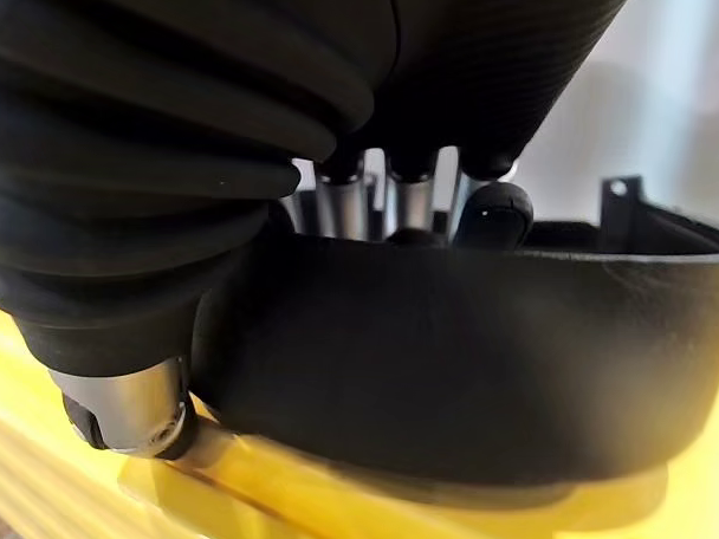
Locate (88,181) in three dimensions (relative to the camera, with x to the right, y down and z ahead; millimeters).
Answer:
(-36, -12, 47)

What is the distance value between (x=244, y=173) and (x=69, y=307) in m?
0.036

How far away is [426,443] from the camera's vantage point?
0.273 feet

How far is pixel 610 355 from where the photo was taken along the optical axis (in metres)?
0.087

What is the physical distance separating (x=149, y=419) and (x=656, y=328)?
0.400 ft

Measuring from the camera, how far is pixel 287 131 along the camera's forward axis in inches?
2.48

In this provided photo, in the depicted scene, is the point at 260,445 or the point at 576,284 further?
the point at 260,445

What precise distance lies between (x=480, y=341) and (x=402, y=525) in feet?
0.187

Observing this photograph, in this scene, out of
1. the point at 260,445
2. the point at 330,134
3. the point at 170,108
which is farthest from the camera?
the point at 260,445

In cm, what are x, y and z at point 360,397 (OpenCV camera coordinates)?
(0.0, 3.2, 8.8)

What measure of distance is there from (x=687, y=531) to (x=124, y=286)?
15.6cm

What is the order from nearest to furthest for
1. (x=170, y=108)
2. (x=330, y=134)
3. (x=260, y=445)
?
1. (x=170, y=108)
2. (x=330, y=134)
3. (x=260, y=445)

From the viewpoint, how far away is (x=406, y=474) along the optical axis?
8.5 centimetres

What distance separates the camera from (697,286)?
76 mm

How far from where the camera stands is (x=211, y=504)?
10.7 cm

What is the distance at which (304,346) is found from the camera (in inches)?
3.49

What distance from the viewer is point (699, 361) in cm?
9.1

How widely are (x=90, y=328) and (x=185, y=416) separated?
0.156ft

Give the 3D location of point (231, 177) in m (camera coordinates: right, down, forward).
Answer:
(-0.022, -0.015, 0.061)

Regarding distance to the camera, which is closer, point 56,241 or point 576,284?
point 56,241

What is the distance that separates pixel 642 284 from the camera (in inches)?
2.93

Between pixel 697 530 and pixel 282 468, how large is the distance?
121 millimetres

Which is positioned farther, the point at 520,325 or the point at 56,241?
the point at 520,325
